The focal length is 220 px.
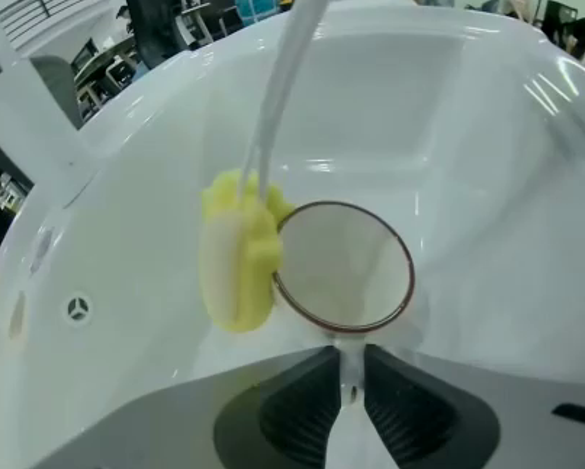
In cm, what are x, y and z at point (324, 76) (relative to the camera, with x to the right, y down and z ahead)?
(2.7, -17.5, 21.2)

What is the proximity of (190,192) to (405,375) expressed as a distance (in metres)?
0.244

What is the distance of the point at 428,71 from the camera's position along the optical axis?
0.164 meters

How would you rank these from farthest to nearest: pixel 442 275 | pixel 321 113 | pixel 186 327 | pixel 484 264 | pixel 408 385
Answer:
pixel 321 113 > pixel 186 327 > pixel 442 275 > pixel 484 264 > pixel 408 385

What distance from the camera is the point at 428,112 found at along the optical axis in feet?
0.625

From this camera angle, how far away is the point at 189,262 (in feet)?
0.745

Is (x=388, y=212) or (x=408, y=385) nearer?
(x=408, y=385)

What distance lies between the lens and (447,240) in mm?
176

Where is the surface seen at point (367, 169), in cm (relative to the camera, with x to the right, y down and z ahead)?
(9.1, -8.3, 25.5)

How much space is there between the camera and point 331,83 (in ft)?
0.705

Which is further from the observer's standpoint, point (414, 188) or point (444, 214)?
point (414, 188)

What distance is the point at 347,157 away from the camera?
26.5 cm

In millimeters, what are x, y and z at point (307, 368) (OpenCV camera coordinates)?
(4, 55, 83)

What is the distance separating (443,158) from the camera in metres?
0.193

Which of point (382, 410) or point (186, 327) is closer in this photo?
point (382, 410)

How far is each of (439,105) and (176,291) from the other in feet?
1.086

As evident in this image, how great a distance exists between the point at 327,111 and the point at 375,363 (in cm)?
25.8

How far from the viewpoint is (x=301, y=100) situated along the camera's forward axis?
242mm

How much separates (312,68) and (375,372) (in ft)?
0.910

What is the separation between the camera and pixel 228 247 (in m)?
0.090

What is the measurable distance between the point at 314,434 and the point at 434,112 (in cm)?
28.6

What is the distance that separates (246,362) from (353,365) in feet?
0.465

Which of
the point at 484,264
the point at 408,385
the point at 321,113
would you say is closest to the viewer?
the point at 408,385
